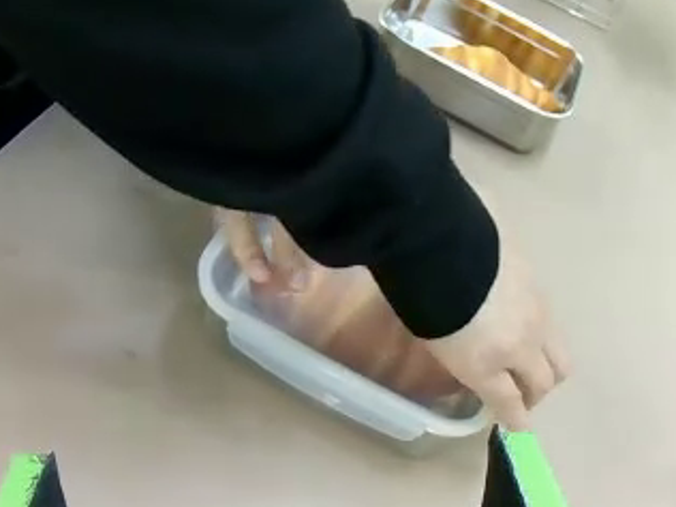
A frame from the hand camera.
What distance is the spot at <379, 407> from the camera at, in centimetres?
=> ~42.6 cm.
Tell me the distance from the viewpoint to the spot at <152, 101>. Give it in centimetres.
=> ~28.5 cm.
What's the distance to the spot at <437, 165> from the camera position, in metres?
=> ~0.351 m.
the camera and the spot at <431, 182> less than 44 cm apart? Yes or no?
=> Yes.
